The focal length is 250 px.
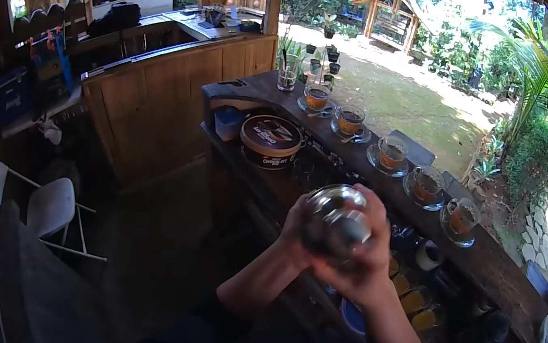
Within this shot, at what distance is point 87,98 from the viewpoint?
1.052 metres

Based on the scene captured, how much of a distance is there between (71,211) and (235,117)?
105.8 centimetres

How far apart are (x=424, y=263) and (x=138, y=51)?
9.383 ft

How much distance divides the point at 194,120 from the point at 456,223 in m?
1.587

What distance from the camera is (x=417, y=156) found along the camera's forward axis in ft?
3.917

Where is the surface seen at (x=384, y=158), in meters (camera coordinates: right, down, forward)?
(0.307, -0.033, 0.652)

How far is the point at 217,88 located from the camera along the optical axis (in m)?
0.872

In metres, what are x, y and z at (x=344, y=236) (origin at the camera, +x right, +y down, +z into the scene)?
(0.060, 0.056, 0.204)

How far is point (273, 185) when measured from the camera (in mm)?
814

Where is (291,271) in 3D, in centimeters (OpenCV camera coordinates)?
(2.5, 14.4, 34.1)

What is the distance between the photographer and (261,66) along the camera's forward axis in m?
1.716

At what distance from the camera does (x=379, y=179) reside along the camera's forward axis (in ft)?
2.151

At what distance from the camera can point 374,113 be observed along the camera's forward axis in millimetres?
3786

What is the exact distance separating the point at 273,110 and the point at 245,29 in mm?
945

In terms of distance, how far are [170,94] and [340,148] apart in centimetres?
112.1

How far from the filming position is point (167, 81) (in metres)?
1.308

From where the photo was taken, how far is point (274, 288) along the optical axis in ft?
1.126
